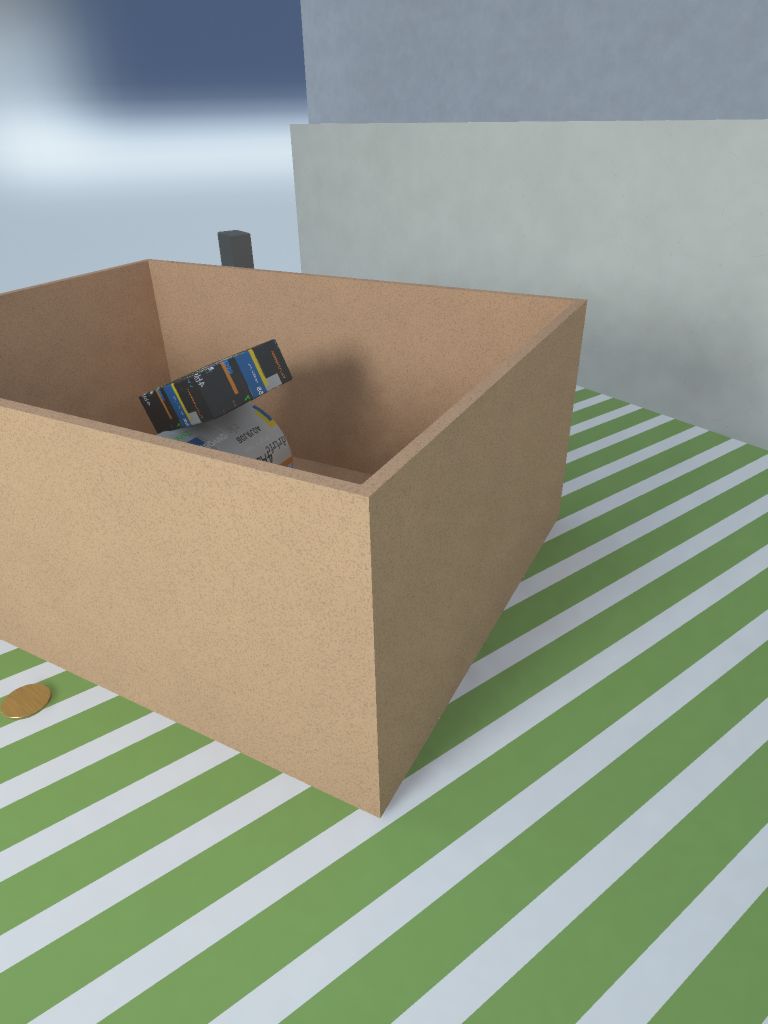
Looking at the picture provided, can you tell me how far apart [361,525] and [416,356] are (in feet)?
1.050

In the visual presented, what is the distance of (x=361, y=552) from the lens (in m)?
0.235

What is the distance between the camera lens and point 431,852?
0.294 metres

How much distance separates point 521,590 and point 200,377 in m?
0.251

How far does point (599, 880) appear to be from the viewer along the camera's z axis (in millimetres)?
281

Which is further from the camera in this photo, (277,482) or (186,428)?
(186,428)

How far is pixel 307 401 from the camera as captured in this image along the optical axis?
59.4 centimetres

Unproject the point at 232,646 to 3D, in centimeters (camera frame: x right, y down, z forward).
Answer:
(-6.8, 6.0, 30.1)

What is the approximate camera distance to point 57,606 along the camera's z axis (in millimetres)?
363

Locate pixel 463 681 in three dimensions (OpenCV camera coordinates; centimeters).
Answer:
(4.5, 9.7, 38.2)

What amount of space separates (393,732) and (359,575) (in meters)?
0.095

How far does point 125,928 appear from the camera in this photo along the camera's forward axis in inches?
10.57

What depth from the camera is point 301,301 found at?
548 mm

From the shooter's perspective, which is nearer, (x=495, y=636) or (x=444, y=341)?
(x=495, y=636)

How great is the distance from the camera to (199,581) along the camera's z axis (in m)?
0.290

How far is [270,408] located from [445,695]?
1.156 ft

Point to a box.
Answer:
(216,388)
